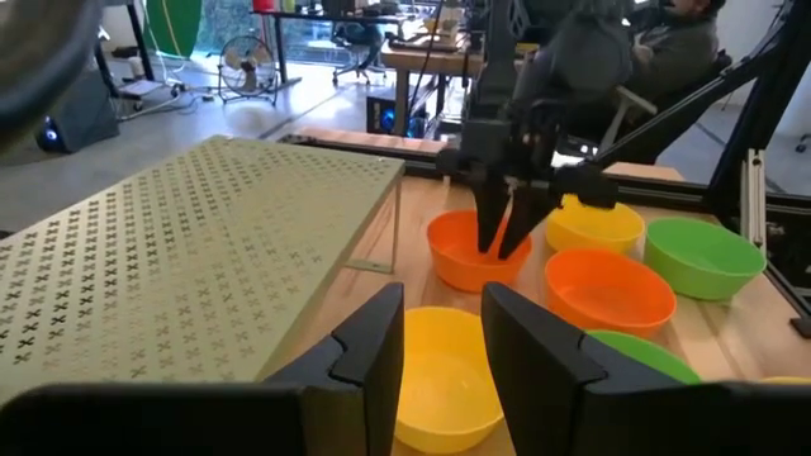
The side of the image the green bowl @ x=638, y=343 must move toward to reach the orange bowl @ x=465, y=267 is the left.
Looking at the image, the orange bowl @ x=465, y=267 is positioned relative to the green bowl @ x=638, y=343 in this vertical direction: up.
